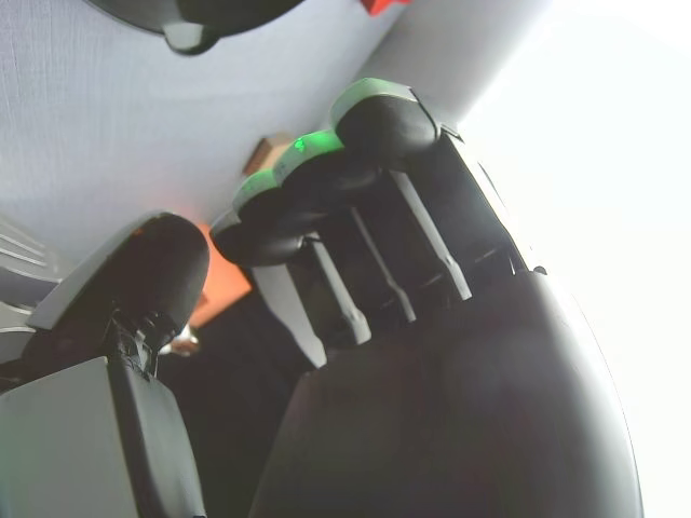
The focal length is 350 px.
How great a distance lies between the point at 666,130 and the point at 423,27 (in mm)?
212

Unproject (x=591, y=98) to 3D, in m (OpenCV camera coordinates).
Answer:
(0.177, -0.142, 0.282)

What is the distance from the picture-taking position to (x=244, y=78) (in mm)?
255

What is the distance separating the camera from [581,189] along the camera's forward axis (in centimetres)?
32.0

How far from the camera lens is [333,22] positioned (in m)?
0.255

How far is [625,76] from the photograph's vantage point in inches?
10.43

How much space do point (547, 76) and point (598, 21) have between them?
0.046m

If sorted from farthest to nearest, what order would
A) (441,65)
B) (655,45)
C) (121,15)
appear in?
(441,65) > (655,45) > (121,15)

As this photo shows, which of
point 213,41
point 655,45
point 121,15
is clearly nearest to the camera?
point 121,15

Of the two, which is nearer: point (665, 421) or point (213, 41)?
point (213, 41)

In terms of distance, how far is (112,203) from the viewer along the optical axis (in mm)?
299

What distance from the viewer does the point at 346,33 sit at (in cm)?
27.7

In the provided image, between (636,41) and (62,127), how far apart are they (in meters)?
0.383

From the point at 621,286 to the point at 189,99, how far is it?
1.325 feet

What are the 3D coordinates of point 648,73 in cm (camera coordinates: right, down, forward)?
(20.7, -15.0, 25.8)

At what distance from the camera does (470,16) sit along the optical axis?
284mm

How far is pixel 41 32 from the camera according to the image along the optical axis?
5.90 inches

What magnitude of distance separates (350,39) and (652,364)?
43.0cm

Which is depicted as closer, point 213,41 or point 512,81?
point 213,41

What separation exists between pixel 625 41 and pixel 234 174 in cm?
36.0

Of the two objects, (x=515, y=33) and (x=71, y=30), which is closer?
(x=71, y=30)

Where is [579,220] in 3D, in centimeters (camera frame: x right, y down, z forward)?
(19.7, -5.2, 33.4)

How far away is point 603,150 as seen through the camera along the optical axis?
0.297 meters
